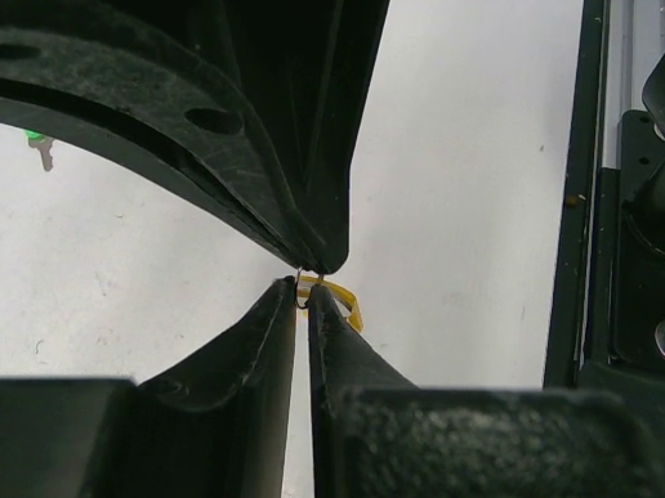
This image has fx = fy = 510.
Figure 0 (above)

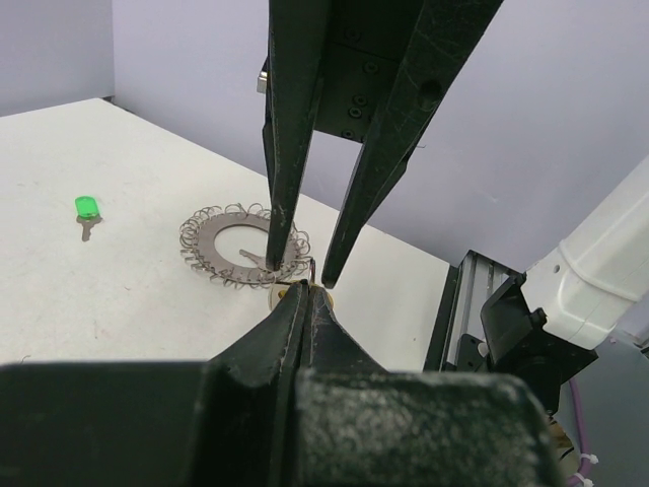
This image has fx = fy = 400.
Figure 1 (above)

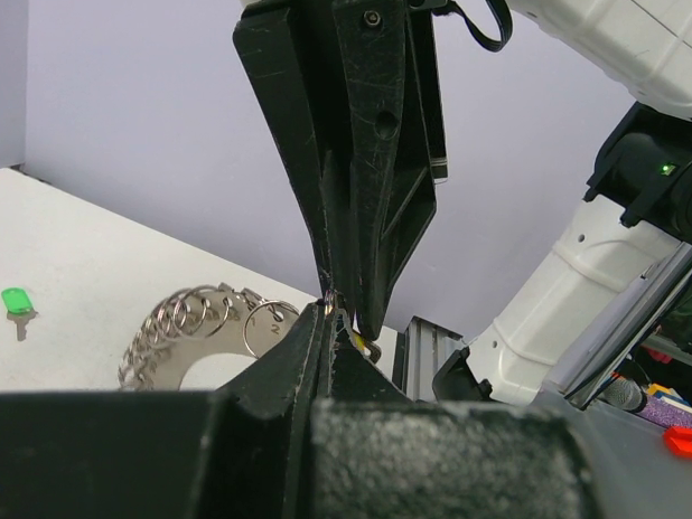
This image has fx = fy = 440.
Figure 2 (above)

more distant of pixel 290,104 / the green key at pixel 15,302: the green key at pixel 15,302
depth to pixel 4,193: 64.7cm
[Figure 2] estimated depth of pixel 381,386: 8.2cm
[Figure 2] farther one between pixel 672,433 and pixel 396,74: pixel 672,433
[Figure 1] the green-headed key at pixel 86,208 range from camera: 48.0cm
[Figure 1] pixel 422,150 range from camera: 60.6cm
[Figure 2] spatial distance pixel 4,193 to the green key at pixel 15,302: 26.9cm
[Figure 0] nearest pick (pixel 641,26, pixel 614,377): pixel 614,377
